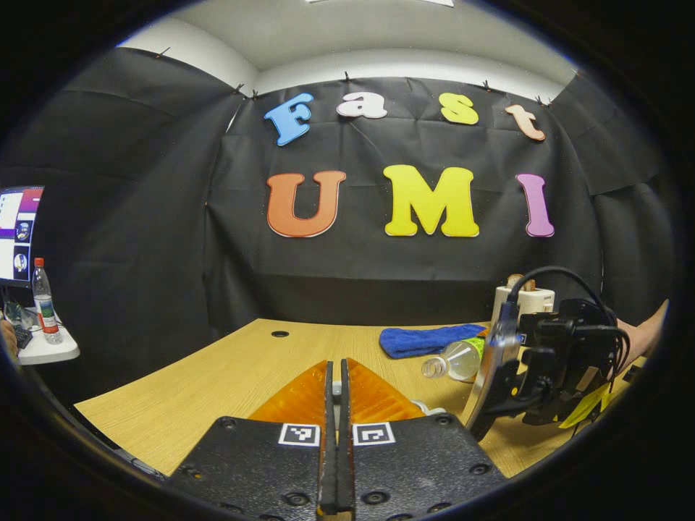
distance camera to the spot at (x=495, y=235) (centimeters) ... 70.1
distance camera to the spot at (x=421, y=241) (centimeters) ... 74.7
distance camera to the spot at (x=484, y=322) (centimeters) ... 68.7
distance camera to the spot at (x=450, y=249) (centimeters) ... 72.6
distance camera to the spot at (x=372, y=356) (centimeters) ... 49.8
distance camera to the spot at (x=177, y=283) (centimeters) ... 67.8
